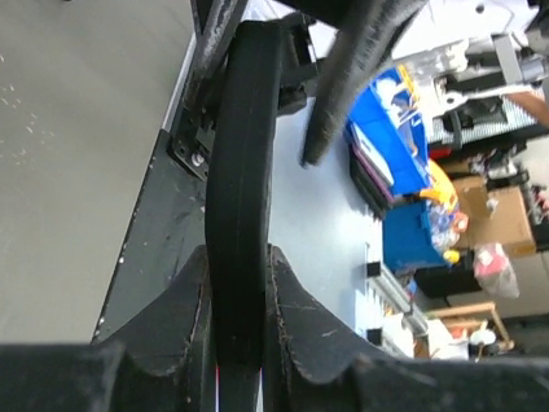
how far away is pixel [390, 163] from the camera in this shot
I need it in centimeters. -> 108.7
Any idea how far the black phone case located at [244, 179] is from pixel [122, 104]? I need it in centimeters. -> 39.8
camera to pixel [440, 253] distance pls
I need it in centimeters. -> 309.3
Estimate the camera's range to the black phone case located at [244, 179]. I need it in centimeters. -> 9.7
I'd like the distance from the camera to pixel [122, 104]. I need it in centimeters. -> 46.0
Depth of pixel [412, 264] from the viewer? I need it in centimeters. -> 322.7
How much distance lies between pixel [491, 214] and pixel [390, 163], point to point? I need it in centimeters. -> 367.1
Depth to pixel [382, 119], please. I need it in centimeters. -> 99.2
